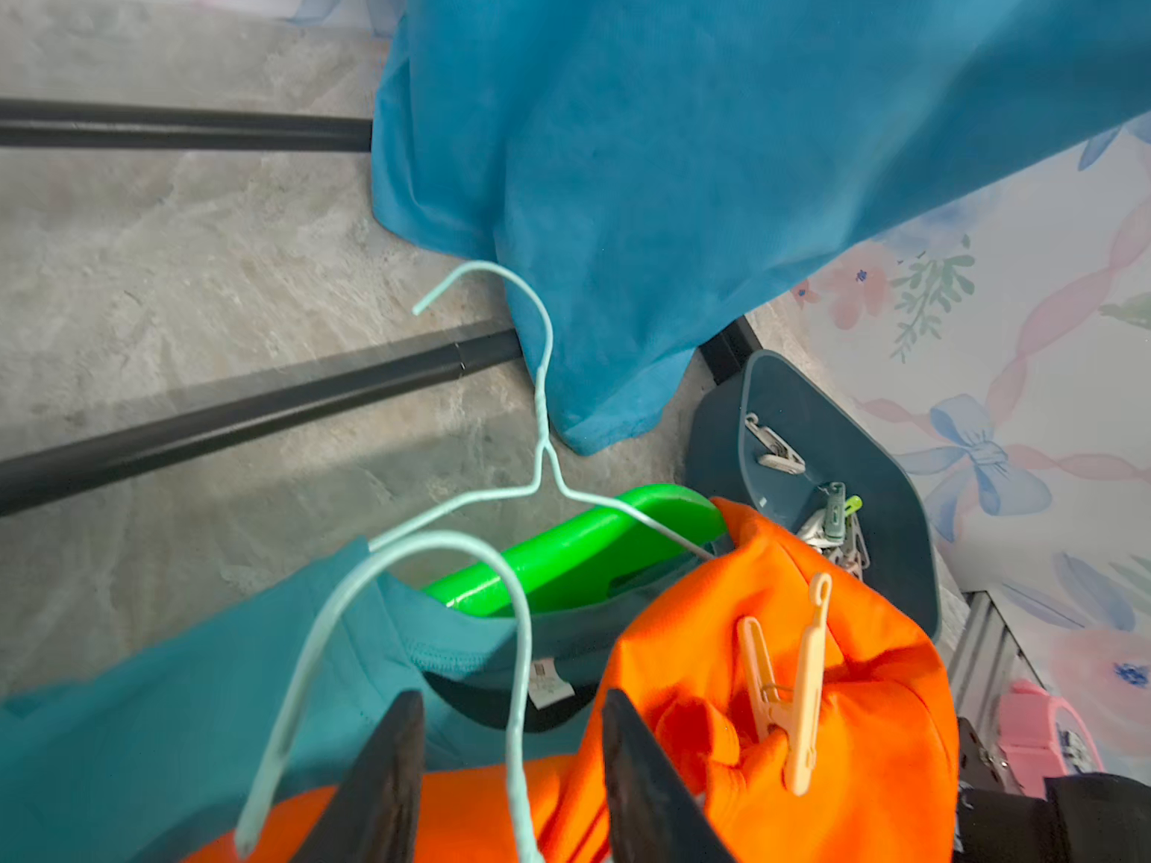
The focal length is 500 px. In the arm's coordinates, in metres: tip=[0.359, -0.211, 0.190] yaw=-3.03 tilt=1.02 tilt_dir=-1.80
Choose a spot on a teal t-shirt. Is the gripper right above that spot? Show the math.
Teal t-shirt: at (117, 704)
Where the gripper would land: (335, 699)
Offset right in the image ~ -0.071 m
Offset up in the image ~ 0.000 m
Image right, in the arm's axes = (cos(yaw), sin(yaw)) = (cos(-3.03), sin(-3.03)) = (-0.994, -0.111)
Image up, in the arm's axes = (-sin(yaw), cos(yaw)) = (0.111, -0.994)
Move = offset right * image right + offset up * image up = -0.071 * (-0.994, -0.111) + 0.000 * (0.111, -0.994) = (0.071, 0.008) m
Goal = tip + move = (0.359, -0.211) + (0.071, 0.008) = (0.430, -0.203) m
Distance to move = sqrt(0.071**2 + 0.008**2) = 0.071 m
Lined up (within 0.02 m)? 0.071 >= 0.02, so no
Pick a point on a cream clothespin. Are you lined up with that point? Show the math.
Cream clothespin: at (810, 695)
Where the gripper would land: (335, 699)
Offset right in the image ~ 0.152 m
Offset up in the image ~ 0.000 m
Image right, in the arm's axes = (cos(yaw), sin(yaw)) = (cos(-3.03), sin(-3.03)) = (-0.994, -0.111)
Image up, in the arm's axes = (-sin(yaw), cos(yaw)) = (0.111, -0.994)
Move = offset right * image right + offset up * image up = 0.152 * (-0.994, -0.111) + 0.000 * (0.111, -0.994) = (-0.151, -0.017) m
Goal = tip + move = (0.359, -0.211) + (-0.151, -0.017) = (0.208, -0.228) m
Distance to move = sqrt((-0.151)**2 + (-0.017)**2) = 0.152 m
Lined up (within 0.02 m)? 0.152 >= 0.02, so no
